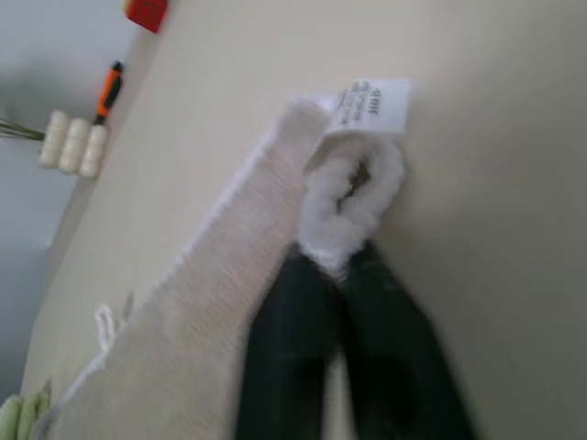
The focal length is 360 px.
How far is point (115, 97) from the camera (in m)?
0.598
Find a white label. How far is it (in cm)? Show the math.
Location: (373, 105)
Edge pixels: (337, 108), (407, 108)
Size in the image = 407 - 337 = 70 px
Real size ≈ 2.1 cm
Depth = focal length · real size / size in the image = 360 · 2.1 / 70 = 10.8 cm
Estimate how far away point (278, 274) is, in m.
0.072
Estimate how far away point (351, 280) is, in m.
0.069
